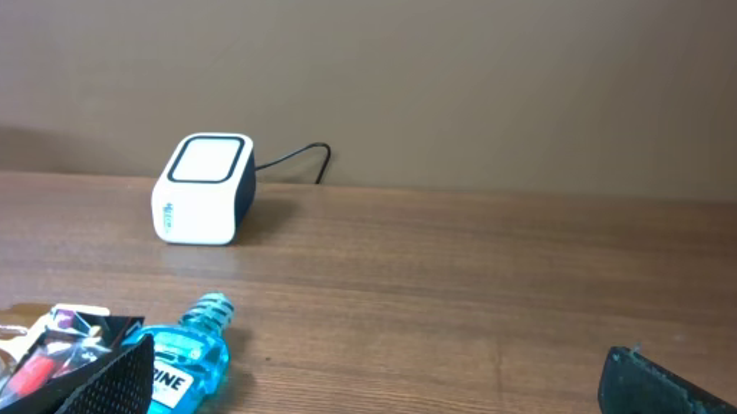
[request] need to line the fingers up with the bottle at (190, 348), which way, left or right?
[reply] left
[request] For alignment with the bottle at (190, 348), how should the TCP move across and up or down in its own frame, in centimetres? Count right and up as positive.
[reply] [-12.3, -14.5]
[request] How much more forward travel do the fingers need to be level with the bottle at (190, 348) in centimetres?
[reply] 16.2
